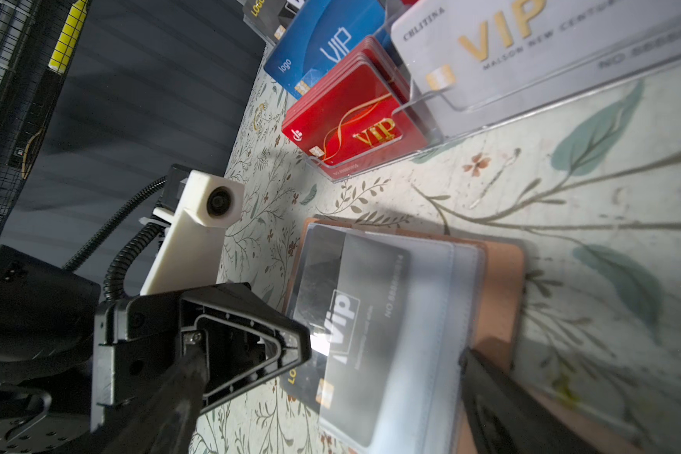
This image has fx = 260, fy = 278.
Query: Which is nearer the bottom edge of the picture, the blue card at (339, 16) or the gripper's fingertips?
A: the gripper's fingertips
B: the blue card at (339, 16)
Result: A: the gripper's fingertips
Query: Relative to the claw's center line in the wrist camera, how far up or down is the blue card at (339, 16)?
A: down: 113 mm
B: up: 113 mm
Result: B: up: 113 mm
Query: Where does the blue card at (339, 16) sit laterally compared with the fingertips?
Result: right: 5 mm
